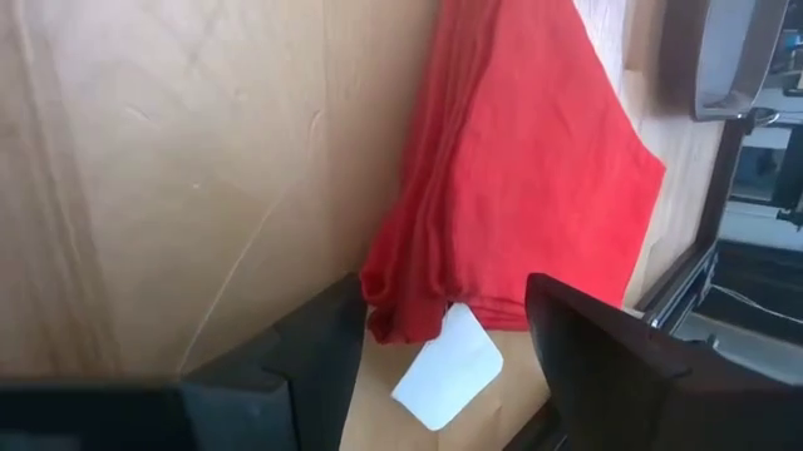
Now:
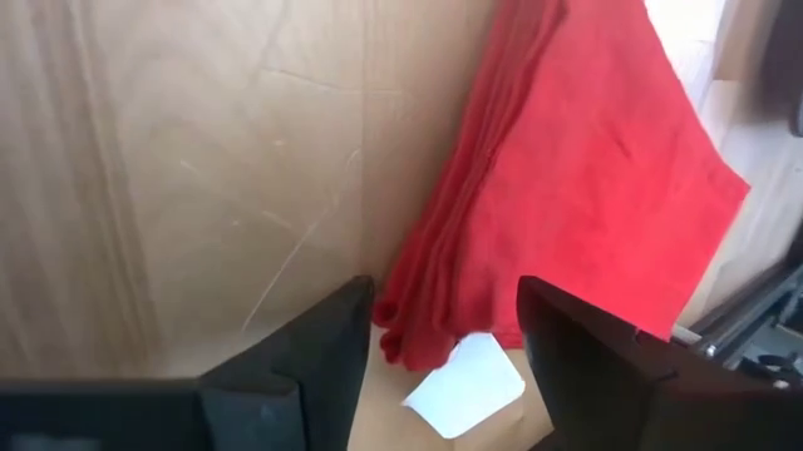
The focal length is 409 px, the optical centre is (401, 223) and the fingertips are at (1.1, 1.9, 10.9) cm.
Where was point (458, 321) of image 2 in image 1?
[454, 281]
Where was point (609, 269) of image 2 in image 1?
[563, 244]
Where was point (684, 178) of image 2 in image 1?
[615, 158]
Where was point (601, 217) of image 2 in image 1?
[552, 192]
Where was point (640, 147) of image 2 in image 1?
[576, 125]
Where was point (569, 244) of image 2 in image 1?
[529, 218]
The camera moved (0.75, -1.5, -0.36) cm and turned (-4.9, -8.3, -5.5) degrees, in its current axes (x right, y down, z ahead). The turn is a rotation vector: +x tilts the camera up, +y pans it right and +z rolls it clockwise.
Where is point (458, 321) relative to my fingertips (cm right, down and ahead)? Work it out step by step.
Match in image 1: (454, 281)
Lens distortion: small
Without the rotation = (454, 281) rotated by (4.9, 8.3, 5.5) degrees = (511, 255)
Parallax in y = 255 - 321 = -66 px
Pixels from centre = 255 - 223 = 32 px
Depth = (focal length * move down - pixels from centre * move ahead) / parallax = (409 * (-1.5) - 32 * (-0.36)) / (-66) = (-613.5 - (-11.52)) / (-66) = -601.98 / (-66) = 9.1 cm
Right of the camera = (x - centre x) * depth / focal length = (458 - 401) * 9.1 / 409 = 1.3 cm
Down from the camera = (y - centre y) * depth / focal length = (321 - 223) * 9.1 / 409 = 2.2 cm
From the fingertips = (right, down, depth) - fingertips = (1.3, 2.2, 9.1) - (1.1, 1.9, 10.9) = (0.2, 0.3, -1.8) cm
If I closed now, would that point be between the fingertips? yes
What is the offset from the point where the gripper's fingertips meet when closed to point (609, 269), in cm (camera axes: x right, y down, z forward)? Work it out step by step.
Match in image 1: (563, 244)
Lens distortion: small
Without the rotation = (563, 244) rotated by (4.9, 8.3, 5.5) degrees = (634, 229)
Parallax in y = 229 - 269 = -40 px
Pixels from centre = 229 - 223 = 6 px
Depth = (focal length * move down - pixels from centre * move ahead) / parallax = (409 * (-1.5) - 6 * (-0.36)) / (-40) = (-613.5 - (-2.16)) / (-40) = -611.34 / (-40) = 15.3 cm
Right of the camera = (x - centre x) * depth / focal length = (609 - 401) * 15.3 / 409 = 7.8 cm
Down from the camera = (y - centre y) * depth / focal length = (269 - 223) * 15.3 / 409 = 1.7 cm
From the fingertips = (right, down, depth) - fingertips = (7.8, 1.7, 15.3) - (1.1, 1.9, 10.9) = (6.7, -0.2, 4.4) cm
If I closed now, would that point be between the fingertips? no
